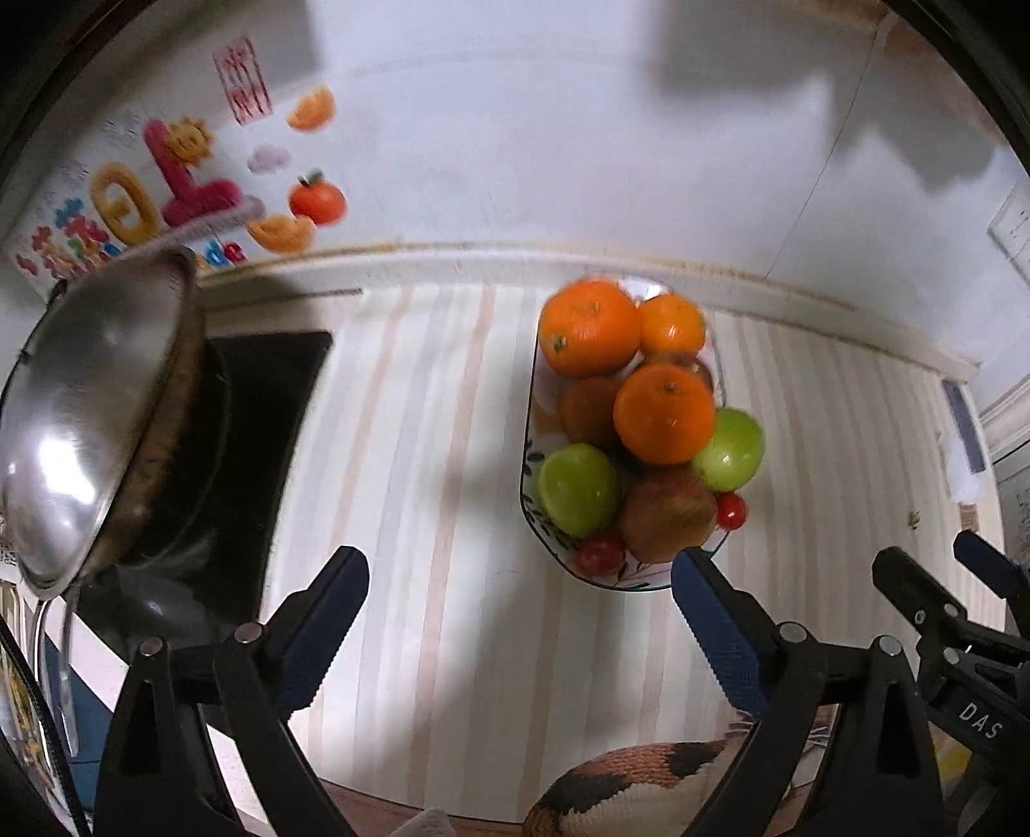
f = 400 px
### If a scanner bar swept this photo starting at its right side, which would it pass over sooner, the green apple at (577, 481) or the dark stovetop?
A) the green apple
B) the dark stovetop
A

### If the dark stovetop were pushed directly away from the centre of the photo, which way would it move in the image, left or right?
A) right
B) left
B

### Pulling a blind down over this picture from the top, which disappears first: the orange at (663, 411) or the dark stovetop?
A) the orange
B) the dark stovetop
A

